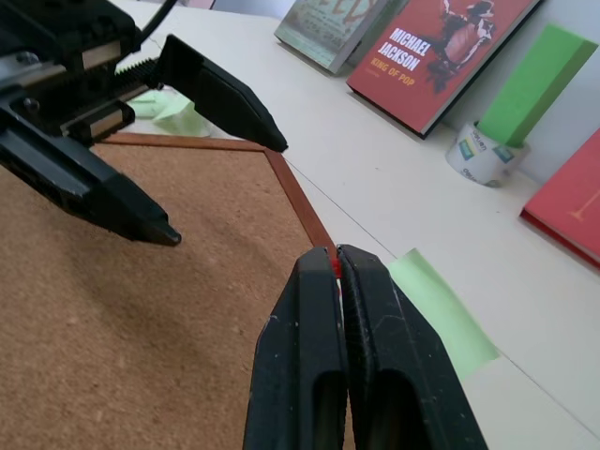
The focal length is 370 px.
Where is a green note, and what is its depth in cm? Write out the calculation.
Location: (559, 52)
Opposite edges: (514, 70), (554, 98)
Size in pixels = sqrt((554 - 514)^2 + (98 - 70)^2) = 49 px
Real size ≈ 5.8 cm
Depth = focal length * real size / size in pixels = 370 * 5.8 / 49 = 43.8 cm
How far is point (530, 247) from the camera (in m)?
0.412
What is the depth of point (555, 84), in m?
0.430
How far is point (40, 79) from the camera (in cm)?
13.1
